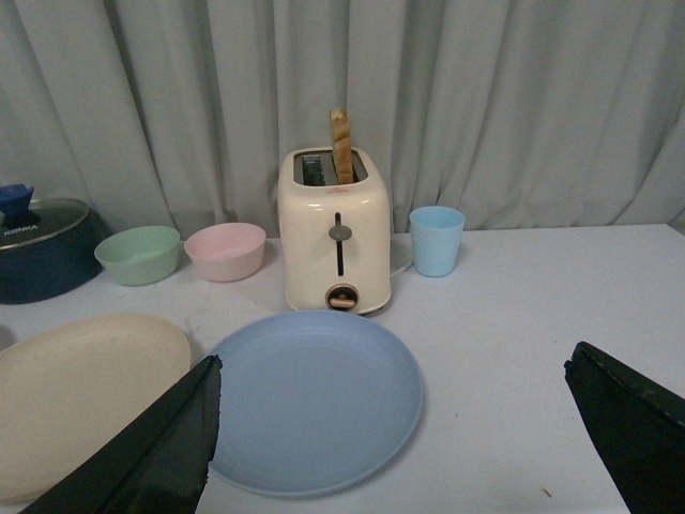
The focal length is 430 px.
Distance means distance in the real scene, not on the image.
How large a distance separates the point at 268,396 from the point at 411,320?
0.668 ft

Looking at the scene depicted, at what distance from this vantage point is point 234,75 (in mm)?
564

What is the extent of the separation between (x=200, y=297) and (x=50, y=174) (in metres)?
0.319

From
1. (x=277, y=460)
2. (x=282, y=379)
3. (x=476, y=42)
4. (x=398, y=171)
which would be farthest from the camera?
(x=398, y=171)

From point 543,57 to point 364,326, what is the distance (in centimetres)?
44.6

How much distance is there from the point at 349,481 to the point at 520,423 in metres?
0.175

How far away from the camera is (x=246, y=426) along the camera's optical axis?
1.303ft

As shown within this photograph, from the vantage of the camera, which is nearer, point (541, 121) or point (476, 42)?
point (476, 42)

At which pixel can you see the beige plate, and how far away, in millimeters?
[80,397], 432 millimeters

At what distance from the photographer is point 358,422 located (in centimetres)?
39.8

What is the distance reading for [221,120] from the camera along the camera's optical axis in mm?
617

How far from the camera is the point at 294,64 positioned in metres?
0.564

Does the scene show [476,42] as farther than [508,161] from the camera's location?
No

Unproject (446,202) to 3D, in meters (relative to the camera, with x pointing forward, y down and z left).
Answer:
(0.695, -0.097, -0.169)

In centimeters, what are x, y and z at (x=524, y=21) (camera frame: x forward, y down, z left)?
(55.2, -31.4, -23.8)

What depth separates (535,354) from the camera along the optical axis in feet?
1.566

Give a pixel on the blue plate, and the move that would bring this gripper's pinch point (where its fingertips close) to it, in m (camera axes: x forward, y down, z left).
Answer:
[311, 399], offset (0.323, 0.114, 0.039)

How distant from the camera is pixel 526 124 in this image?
2.087ft

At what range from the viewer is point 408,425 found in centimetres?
37.6
